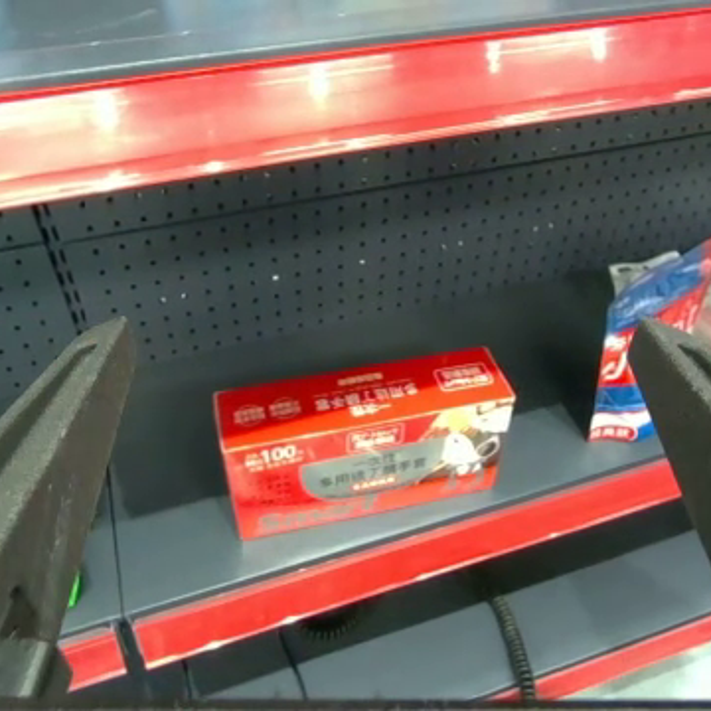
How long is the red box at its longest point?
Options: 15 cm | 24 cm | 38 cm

24 cm

